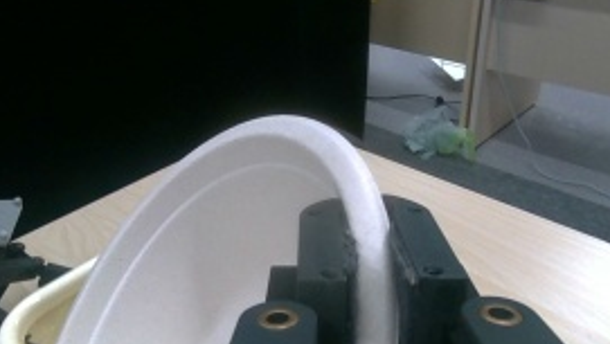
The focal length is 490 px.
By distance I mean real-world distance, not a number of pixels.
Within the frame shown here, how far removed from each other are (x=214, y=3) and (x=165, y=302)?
3.466ft

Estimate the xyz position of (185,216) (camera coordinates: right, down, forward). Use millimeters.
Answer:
(-48, 18, 196)

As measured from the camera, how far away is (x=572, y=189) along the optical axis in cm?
158.3

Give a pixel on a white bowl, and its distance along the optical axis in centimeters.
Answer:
(210, 270), 19.5 centimeters

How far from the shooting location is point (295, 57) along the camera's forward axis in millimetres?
1378

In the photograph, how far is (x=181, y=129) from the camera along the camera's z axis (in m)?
1.174

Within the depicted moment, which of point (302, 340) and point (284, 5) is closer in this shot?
point (302, 340)

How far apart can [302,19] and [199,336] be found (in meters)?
1.256

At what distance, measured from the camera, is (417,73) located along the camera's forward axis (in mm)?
2471

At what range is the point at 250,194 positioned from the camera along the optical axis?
18.8 cm

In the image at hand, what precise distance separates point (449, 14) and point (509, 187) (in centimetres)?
62.0

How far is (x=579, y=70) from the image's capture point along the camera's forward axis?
57.65 inches

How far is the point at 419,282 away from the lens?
2.83 inches

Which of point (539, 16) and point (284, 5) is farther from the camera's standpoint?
point (539, 16)

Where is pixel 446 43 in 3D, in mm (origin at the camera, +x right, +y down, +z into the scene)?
(497, -446, 1727)

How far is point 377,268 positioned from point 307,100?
4.576 feet

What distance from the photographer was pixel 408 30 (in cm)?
180.2

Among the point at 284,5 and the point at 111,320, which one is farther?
the point at 284,5
